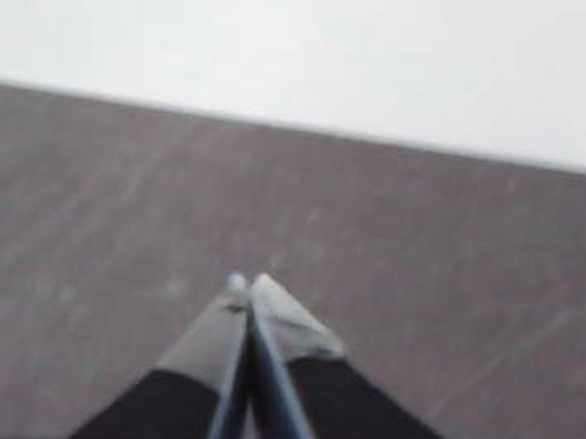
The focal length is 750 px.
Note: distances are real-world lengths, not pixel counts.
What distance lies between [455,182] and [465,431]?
0.343 meters

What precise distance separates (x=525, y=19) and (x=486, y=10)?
0.038 meters

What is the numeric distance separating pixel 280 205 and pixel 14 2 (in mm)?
418

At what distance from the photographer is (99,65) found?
0.855 m

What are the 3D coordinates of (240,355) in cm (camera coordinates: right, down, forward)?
(-0.8, 1.9, 11.0)

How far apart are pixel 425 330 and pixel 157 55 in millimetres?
466

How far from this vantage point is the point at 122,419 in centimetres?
8.6

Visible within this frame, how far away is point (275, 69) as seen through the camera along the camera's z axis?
0.820 metres

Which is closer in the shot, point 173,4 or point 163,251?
point 163,251

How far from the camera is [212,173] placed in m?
0.723

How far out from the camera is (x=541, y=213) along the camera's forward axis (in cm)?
71.3

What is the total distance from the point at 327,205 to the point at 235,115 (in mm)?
220

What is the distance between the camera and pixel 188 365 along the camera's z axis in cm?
9.9

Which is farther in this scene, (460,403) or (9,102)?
(9,102)

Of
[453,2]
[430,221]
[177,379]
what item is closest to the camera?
[177,379]

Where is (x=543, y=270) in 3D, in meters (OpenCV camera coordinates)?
(0.201, 0.040, 0.626)

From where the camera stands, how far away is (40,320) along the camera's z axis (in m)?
0.509

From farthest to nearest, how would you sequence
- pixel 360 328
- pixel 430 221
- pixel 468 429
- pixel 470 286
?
pixel 430 221, pixel 470 286, pixel 360 328, pixel 468 429

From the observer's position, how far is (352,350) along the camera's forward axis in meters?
0.514

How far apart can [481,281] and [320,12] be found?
0.341m

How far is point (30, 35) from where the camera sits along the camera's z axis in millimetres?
851

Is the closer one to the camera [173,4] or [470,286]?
[470,286]

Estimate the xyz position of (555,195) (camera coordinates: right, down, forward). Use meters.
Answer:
(0.254, -0.025, 0.749)
